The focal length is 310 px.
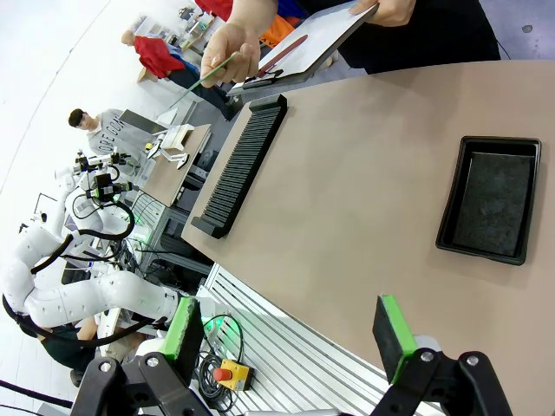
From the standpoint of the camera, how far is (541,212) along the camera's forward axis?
1.054 ft

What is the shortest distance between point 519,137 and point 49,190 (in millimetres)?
5100

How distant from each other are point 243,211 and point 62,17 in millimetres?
5031

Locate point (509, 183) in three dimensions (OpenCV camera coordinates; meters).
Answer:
(0.334, -0.046, 0.365)

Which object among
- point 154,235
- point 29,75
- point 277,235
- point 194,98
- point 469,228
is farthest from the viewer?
point 194,98

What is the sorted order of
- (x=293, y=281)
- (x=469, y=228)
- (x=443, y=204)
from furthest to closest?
1. (x=293, y=281)
2. (x=443, y=204)
3. (x=469, y=228)

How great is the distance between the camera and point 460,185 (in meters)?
0.417

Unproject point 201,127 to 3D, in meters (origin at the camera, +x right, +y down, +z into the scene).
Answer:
(-0.550, -0.615, 2.108)

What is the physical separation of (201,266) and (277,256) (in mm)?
1526

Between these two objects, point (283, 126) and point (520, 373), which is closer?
point (520, 373)

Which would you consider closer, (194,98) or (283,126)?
(283,126)

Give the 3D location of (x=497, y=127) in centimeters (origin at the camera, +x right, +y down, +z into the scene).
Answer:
(36.0, -14.3, 41.4)

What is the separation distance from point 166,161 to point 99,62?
9.885ft

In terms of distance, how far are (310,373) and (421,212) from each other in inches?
17.96

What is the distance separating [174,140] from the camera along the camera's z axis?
2268 mm

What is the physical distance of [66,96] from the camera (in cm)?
366.0

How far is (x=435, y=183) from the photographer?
0.476 m

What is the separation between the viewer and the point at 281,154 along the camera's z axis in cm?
85.9

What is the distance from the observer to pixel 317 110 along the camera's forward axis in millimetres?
815

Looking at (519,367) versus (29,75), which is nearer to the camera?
(519,367)

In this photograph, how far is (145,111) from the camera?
4485 mm

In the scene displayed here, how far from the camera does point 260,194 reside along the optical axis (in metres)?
0.856

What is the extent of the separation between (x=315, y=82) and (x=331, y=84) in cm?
212.7
